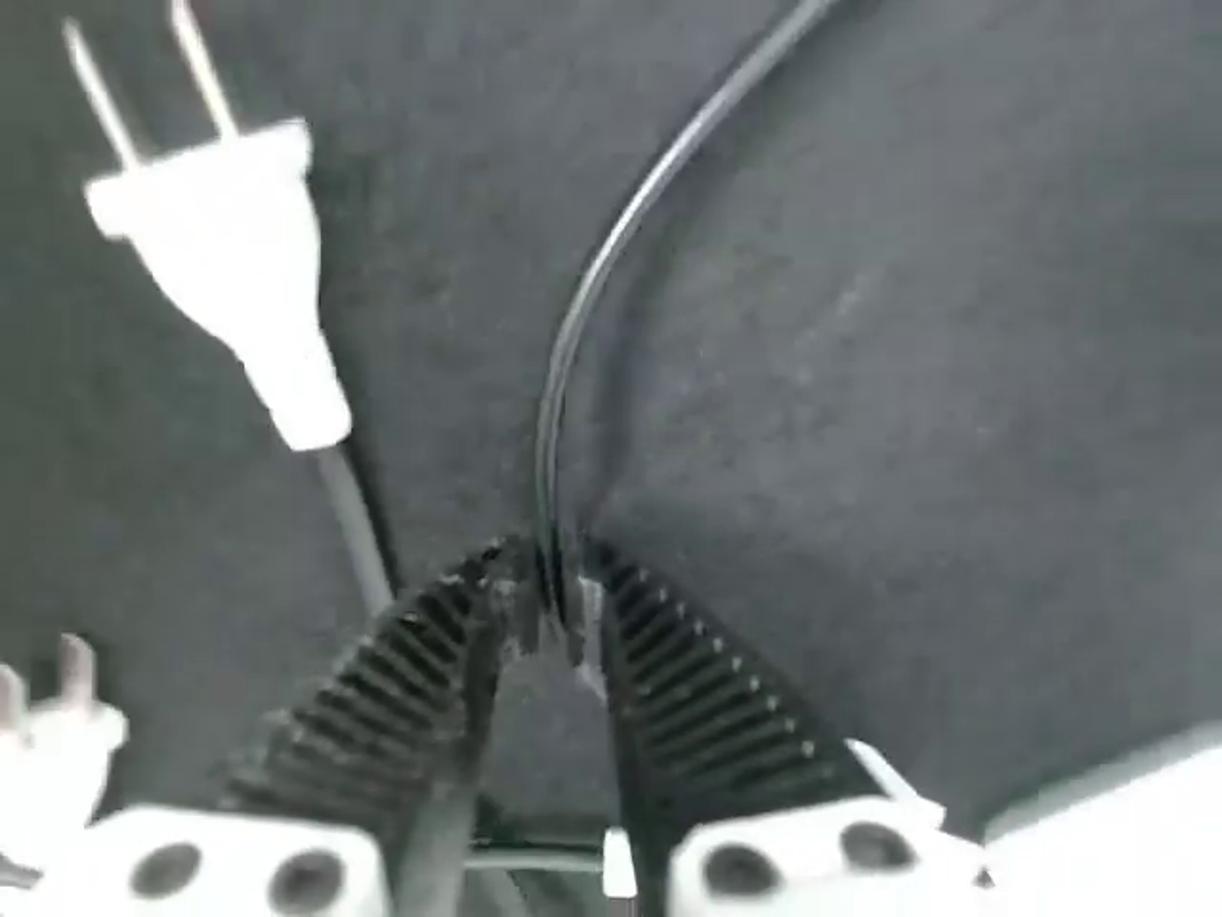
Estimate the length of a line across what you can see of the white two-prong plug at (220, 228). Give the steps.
Physical size ≈ 2.3 cm
Endpoints: (128, 242), (315, 215)
Size in the image = sqrt((315 - 128)^2 + (242 - 215)^2) = 189 px
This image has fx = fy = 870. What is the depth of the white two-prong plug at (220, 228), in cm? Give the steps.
Depth = focal length * physical size / size in the image = 870 * 2.3 / 189 = 10.6 cm
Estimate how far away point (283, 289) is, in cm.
11.1
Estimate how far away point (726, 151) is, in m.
0.11
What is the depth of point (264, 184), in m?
0.11
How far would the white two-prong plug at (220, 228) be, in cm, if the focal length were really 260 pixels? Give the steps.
Depth = focal length * physical size / size in the image = 260 * 2.3 / 189 = 3.2 cm
